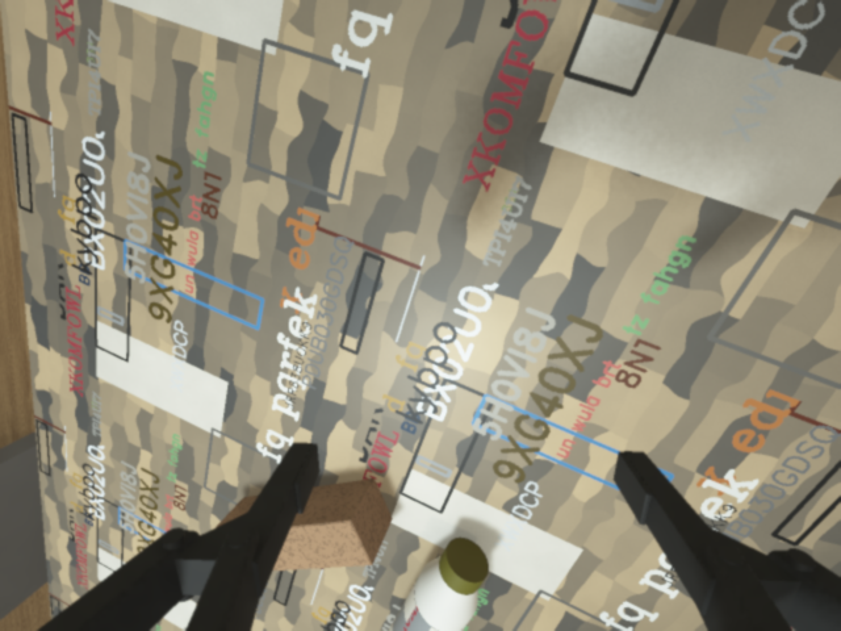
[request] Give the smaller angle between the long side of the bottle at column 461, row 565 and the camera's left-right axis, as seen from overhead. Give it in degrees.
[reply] About 69°
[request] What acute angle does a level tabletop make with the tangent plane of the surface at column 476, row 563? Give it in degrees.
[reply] About 90°
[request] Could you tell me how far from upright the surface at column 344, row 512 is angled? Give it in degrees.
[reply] About 0°
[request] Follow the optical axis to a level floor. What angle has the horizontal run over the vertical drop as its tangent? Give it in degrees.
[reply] About 24°
